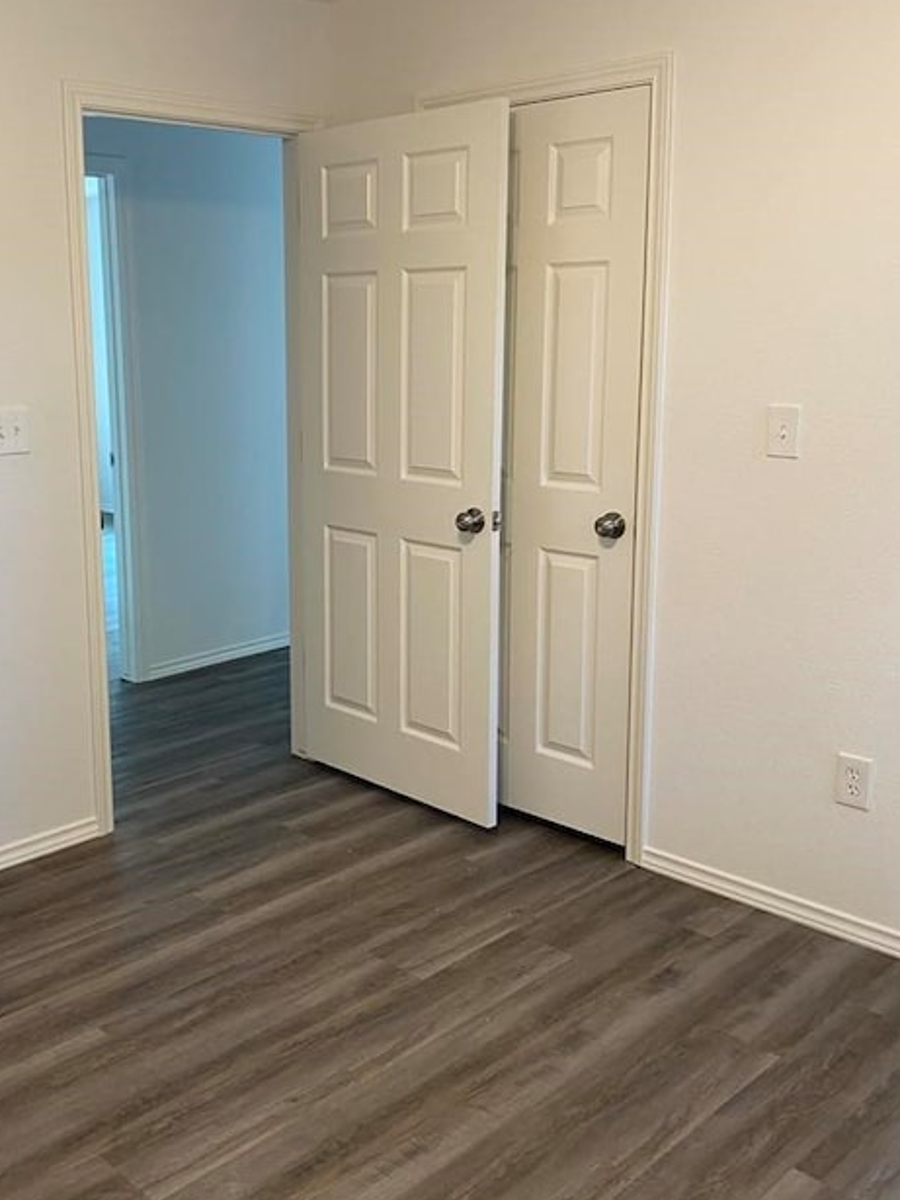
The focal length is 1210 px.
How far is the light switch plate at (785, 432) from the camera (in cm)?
282.4
